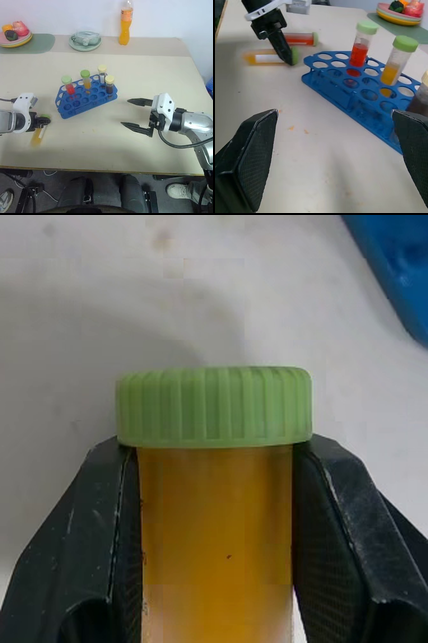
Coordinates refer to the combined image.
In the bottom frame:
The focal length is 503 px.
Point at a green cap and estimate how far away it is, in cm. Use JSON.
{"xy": [216, 405], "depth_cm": 7.9}
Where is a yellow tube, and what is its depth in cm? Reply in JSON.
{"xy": [216, 565], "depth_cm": 8.3}
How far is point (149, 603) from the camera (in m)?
0.090
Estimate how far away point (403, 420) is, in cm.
11.8
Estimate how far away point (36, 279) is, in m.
0.102
